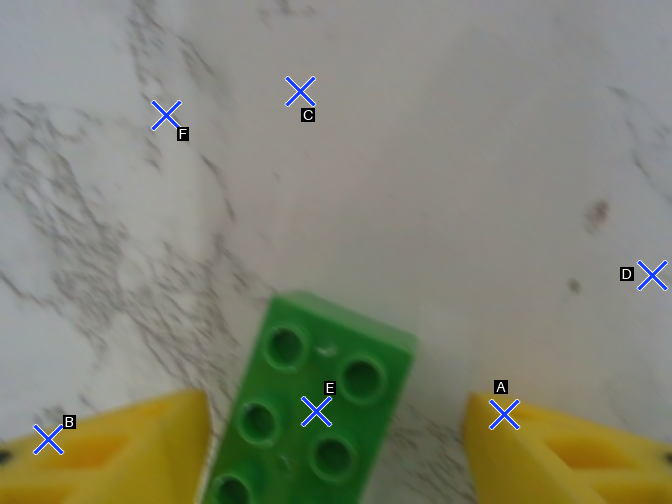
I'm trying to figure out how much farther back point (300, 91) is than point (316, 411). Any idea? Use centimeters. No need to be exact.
2
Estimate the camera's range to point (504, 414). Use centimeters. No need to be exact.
8
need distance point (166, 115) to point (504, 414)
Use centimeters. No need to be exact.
11
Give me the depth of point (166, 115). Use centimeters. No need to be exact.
11
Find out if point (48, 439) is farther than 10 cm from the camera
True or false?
False
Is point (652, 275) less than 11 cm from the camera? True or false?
True
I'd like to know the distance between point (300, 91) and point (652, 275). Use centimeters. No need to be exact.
9
